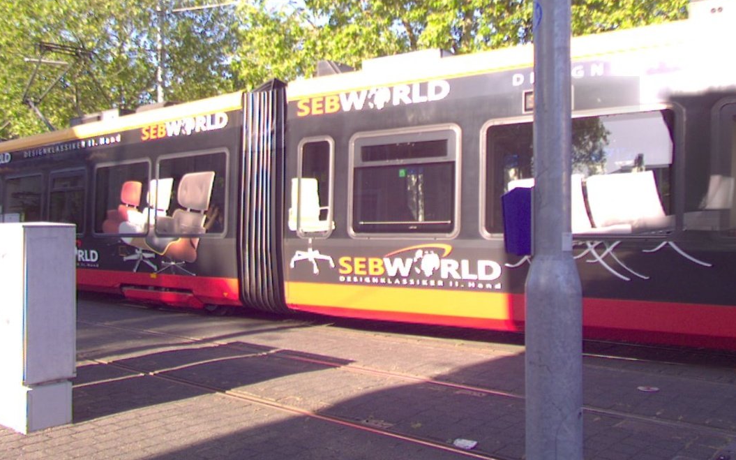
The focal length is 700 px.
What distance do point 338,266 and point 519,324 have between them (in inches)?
94.9

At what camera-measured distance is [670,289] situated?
651cm

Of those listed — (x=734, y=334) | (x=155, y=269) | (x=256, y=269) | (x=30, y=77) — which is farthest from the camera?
(x=30, y=77)

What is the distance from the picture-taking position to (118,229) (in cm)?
1187

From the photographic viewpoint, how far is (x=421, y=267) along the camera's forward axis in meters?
8.01

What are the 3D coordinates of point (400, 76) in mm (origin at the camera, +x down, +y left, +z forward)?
(-1763, -390, 8200)

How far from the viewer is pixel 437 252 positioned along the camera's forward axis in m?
7.87

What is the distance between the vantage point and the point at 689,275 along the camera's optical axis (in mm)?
6377

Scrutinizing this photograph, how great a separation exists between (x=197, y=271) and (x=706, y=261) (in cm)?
701

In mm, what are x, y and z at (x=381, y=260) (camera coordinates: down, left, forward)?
(347, -160, 8332)

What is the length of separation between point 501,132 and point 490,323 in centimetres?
201

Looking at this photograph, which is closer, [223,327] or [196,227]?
[223,327]

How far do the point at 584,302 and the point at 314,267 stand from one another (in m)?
3.45

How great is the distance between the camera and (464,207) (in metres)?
10.2

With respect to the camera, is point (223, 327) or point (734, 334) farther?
point (223, 327)

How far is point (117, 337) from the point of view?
9.03m

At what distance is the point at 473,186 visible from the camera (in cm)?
1032

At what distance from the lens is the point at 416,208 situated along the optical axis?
35.3ft

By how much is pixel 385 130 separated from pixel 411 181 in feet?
8.01

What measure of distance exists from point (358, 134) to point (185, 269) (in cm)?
381

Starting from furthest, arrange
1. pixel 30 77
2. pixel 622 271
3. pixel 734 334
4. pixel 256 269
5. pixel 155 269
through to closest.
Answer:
1. pixel 30 77
2. pixel 155 269
3. pixel 256 269
4. pixel 622 271
5. pixel 734 334

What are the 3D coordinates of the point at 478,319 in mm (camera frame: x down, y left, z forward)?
(954, -1210, 7669)
